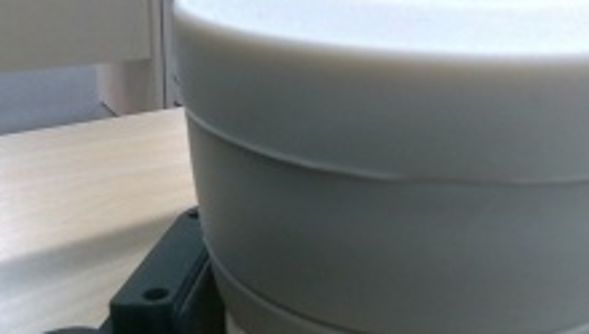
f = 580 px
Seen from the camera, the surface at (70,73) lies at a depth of 264.0 centimetres.
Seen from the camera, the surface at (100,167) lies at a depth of 48.5 centimetres.
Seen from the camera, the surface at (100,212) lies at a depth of 42.0 centimetres.
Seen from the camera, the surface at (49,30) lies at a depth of 160.4 centimetres.
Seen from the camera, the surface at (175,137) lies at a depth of 54.6 centimetres.
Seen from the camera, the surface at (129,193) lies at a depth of 44.6 centimetres.
